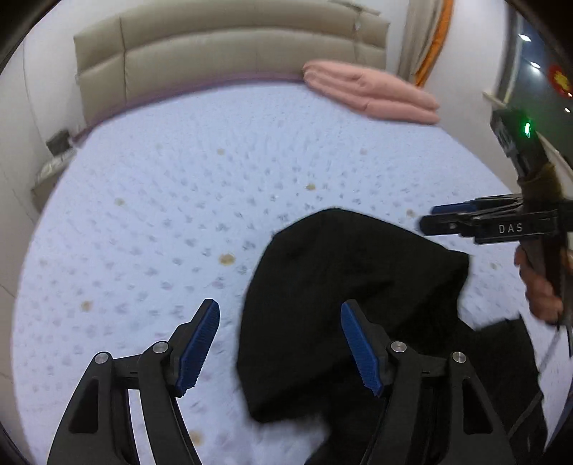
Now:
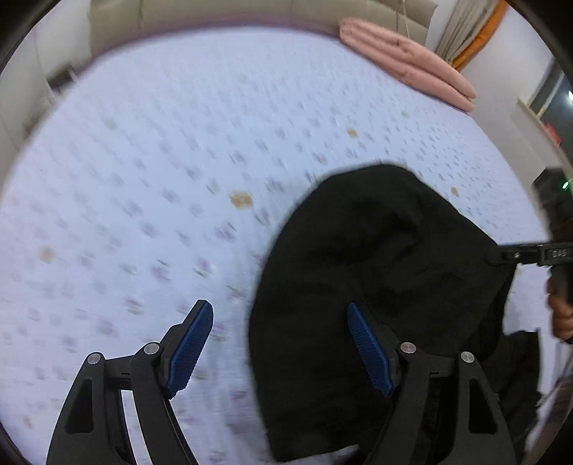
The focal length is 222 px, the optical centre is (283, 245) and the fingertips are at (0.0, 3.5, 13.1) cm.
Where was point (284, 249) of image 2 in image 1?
[260, 283]
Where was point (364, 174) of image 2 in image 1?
[314, 218]
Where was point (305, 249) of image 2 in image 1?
[277, 280]
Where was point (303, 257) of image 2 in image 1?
[276, 286]
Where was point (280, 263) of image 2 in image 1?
[258, 293]
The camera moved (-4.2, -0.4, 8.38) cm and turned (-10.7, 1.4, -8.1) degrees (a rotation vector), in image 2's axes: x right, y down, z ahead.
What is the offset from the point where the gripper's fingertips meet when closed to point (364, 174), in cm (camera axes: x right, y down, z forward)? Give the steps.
Same point in image 1: (314, 218)
Lens distortion: too large to triangulate
Estimated depth ≈ 17.1 cm
Right of the camera ≈ 6.8 cm
Down from the camera ≈ -5.9 cm
From the fingertips = (right, down, depth) - fingertips = (6.8, -5.9, 17.1) - (0.0, 3.5, 13.1) = (6.8, -9.4, 4.0) cm
Between the fingers? no
